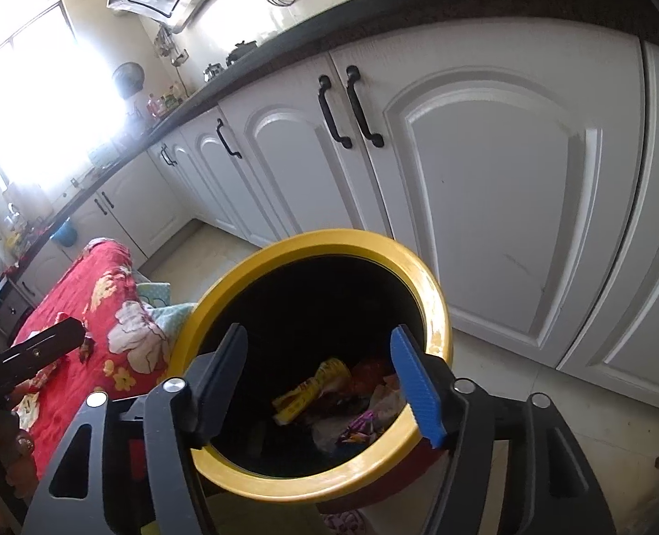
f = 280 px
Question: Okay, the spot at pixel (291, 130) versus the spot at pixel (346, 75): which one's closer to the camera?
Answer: Should be the spot at pixel (346, 75).

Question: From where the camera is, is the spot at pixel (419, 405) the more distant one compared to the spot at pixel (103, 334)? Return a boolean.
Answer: false

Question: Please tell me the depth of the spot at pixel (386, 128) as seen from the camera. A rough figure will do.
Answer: 353 mm from the camera.

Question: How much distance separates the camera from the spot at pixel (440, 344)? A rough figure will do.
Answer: 174 mm from the camera.

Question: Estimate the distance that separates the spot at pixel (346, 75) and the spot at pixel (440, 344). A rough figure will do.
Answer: My estimate is 350 mm.

